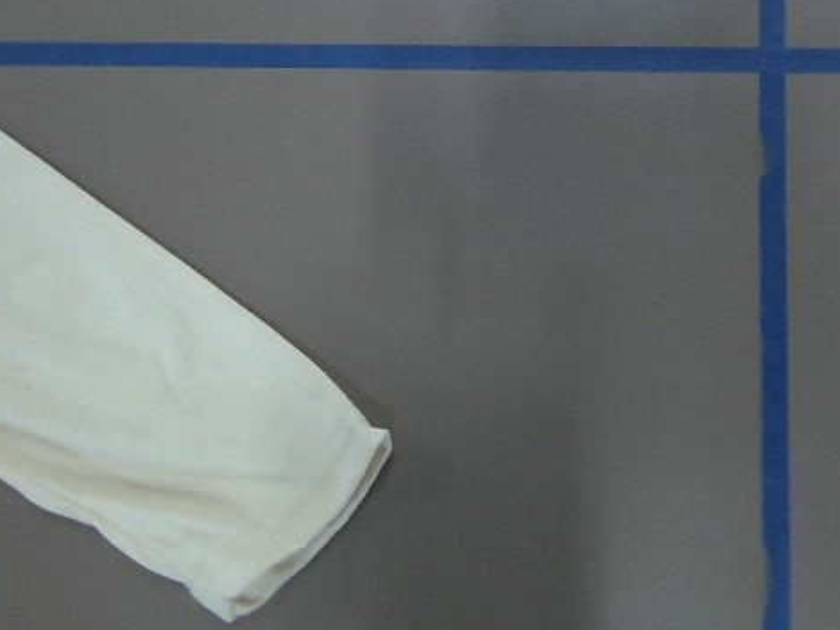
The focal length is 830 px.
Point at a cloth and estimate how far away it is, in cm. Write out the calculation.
Location: (119, 391)
Edges: (19, 490), (182, 263)
Apparent size = √((182 - 19)² + (490 - 263)²) = 279 px
Actual size ≈ 10.5 cm
Distance from the camera = focal length × actual size / apparent size = 830 × 10.5 / 279 = 31.2 cm
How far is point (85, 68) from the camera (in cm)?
34.0
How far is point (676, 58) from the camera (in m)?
0.323
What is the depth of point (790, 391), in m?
0.306
